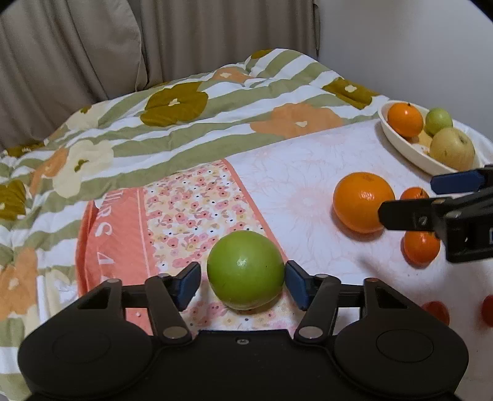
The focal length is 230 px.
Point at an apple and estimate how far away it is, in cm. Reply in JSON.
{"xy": [245, 266], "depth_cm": 12.8}
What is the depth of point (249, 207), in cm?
22.4
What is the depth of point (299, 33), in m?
1.05
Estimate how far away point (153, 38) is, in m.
0.79
